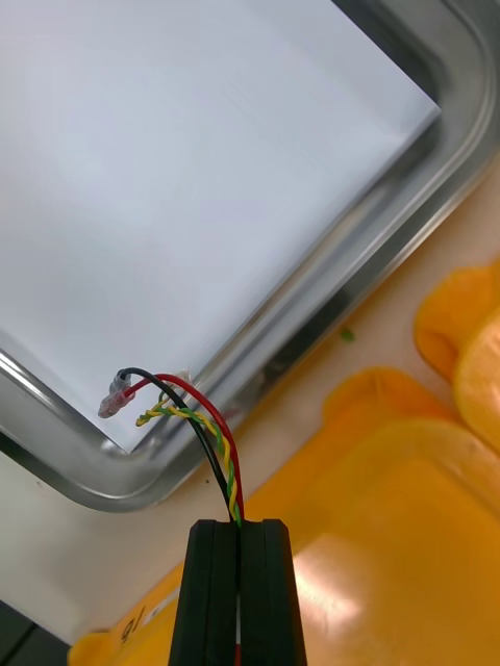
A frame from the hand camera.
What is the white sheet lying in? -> The white sheet is lying in a shiny metal tray.
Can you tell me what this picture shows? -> A black gripper is near some red, black and yellow-green wires over a metal tray holding a white sheet, with orange objects beside it.
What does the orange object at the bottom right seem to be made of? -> It seems to be made of shiny plastic.
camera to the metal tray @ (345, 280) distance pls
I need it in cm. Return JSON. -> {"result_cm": 16.4}
